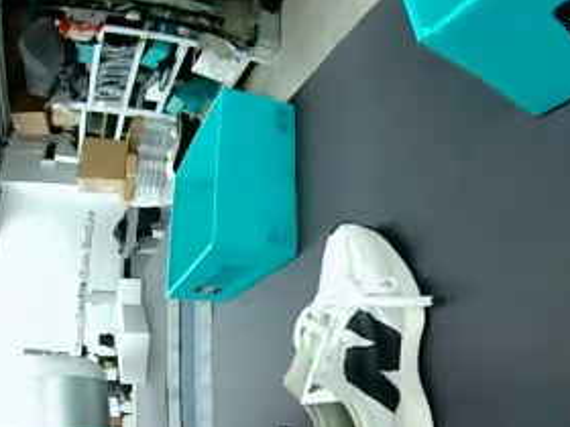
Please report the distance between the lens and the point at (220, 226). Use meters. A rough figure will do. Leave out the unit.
0.63
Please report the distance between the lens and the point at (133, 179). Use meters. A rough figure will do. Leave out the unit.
2.88
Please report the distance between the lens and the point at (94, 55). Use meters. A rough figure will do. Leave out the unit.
3.25
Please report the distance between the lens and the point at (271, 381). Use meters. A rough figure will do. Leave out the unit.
0.69
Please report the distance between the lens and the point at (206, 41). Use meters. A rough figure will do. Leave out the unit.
3.27
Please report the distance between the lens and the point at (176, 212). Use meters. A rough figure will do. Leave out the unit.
1.00
